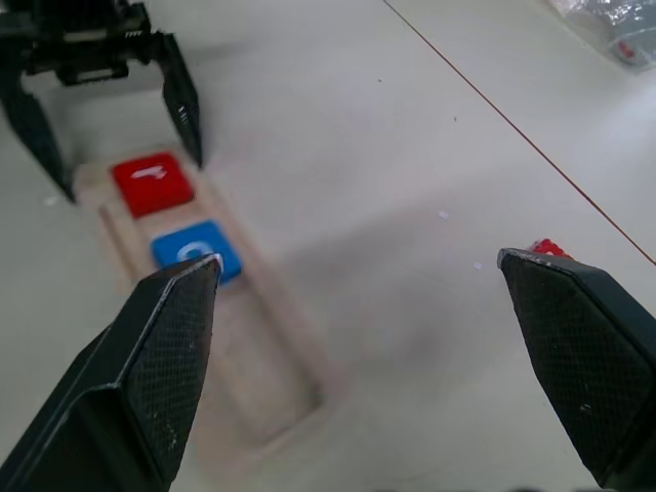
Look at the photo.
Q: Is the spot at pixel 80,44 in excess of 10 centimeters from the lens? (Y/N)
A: Y
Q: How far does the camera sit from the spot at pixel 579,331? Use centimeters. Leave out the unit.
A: 7
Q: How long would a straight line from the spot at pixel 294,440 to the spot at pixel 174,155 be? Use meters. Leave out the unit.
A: 0.16
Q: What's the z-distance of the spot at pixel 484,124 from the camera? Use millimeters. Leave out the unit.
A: 277
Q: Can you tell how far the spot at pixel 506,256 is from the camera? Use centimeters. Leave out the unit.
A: 10
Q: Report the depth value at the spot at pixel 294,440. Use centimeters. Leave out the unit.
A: 16
